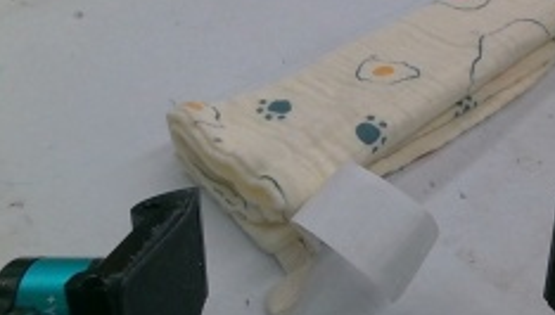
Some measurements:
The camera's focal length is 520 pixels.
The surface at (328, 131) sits 208 mm from the camera.
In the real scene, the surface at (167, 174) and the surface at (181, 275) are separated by 145 mm, point to point.
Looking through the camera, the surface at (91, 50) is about 297 mm away.
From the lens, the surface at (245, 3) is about 333 mm away.
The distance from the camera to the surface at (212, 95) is 269 mm.
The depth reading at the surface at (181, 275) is 90 mm.
